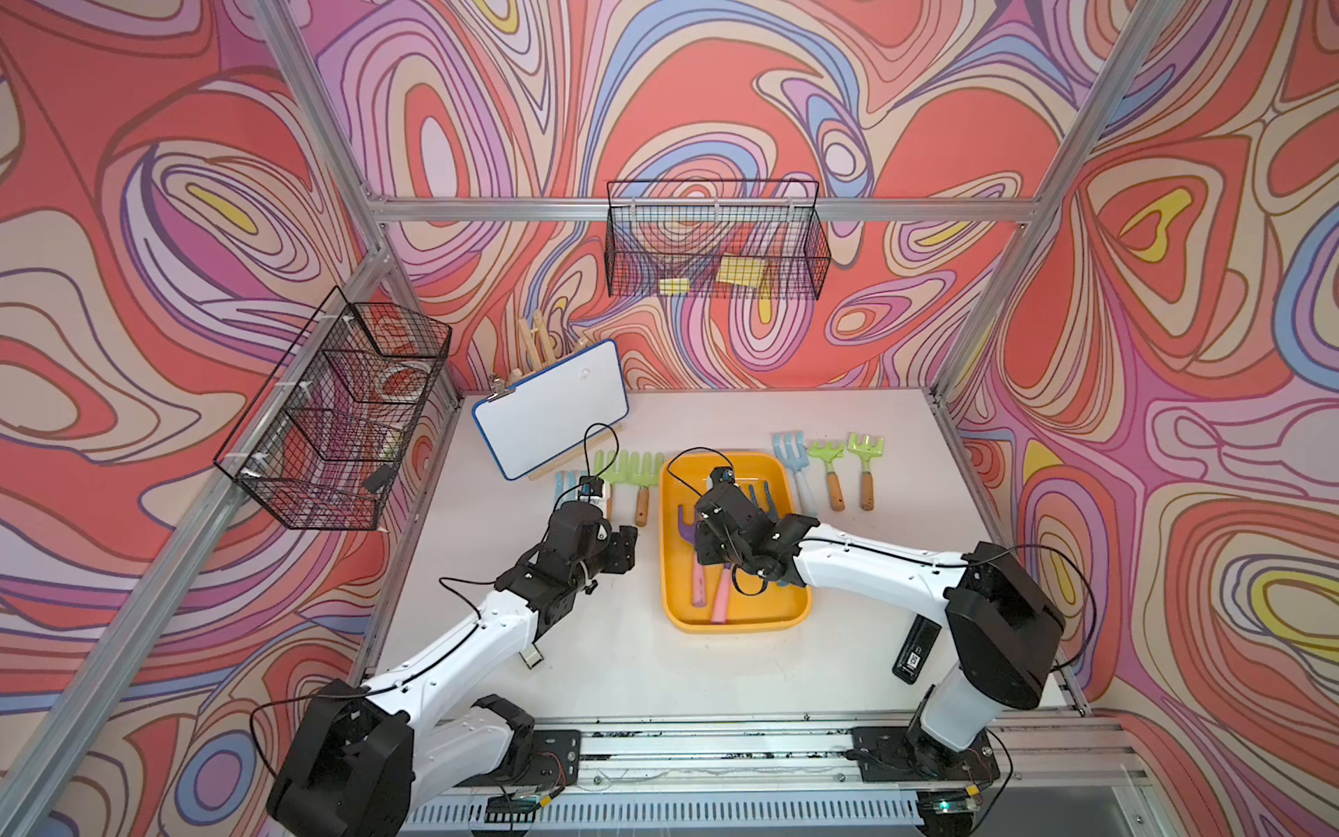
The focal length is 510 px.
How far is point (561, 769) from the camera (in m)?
0.734
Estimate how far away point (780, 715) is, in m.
0.809
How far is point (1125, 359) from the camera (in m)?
0.749
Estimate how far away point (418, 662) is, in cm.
47.8
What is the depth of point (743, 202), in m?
0.898
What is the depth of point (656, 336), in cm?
116.0
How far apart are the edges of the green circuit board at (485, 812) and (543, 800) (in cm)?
8.7
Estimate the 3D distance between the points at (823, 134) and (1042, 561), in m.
0.850
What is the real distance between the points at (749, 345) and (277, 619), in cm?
98.4
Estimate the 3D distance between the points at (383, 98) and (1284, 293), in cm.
119.8
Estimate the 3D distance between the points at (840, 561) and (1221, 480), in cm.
49.0
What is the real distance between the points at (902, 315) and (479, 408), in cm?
89.1
